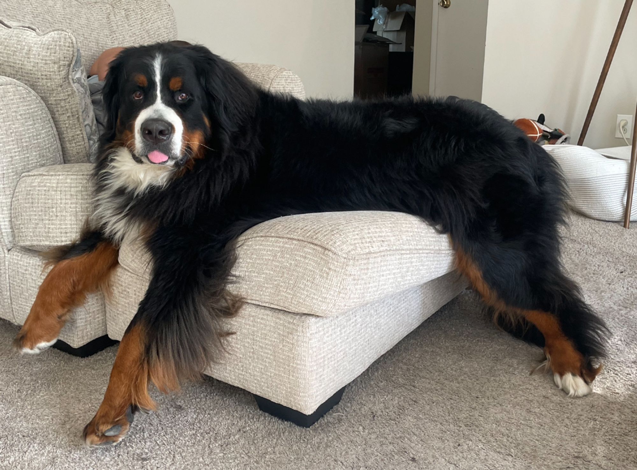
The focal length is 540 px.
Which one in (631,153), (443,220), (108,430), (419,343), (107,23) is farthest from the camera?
(631,153)

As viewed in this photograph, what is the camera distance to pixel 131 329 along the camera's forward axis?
1.22 m

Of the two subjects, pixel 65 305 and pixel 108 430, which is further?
pixel 65 305

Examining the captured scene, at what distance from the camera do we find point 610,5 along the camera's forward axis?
3.30m

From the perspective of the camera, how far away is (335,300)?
3.78ft

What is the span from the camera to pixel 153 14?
235 centimetres

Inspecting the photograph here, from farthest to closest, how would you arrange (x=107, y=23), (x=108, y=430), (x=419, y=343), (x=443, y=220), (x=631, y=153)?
(x=631, y=153) → (x=107, y=23) → (x=419, y=343) → (x=443, y=220) → (x=108, y=430)

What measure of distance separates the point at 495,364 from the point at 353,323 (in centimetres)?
54

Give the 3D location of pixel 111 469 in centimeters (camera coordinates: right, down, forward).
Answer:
(-45, 50, 116)

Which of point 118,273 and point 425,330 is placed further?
point 425,330

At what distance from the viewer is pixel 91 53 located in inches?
83.7

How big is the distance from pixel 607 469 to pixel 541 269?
50 centimetres

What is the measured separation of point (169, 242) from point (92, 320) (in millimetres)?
433

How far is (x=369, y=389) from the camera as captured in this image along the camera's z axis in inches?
57.3

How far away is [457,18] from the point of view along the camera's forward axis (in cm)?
447

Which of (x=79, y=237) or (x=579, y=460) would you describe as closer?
(x=579, y=460)

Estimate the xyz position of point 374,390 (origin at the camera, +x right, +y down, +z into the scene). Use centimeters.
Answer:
(15, 42, 145)

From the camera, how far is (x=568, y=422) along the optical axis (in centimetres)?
131

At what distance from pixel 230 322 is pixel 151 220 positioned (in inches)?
13.7

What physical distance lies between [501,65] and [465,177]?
2.71 m

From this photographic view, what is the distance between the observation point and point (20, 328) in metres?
1.80

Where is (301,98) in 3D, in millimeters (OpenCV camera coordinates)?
(-56, -443, 1759)

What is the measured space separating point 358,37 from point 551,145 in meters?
3.21
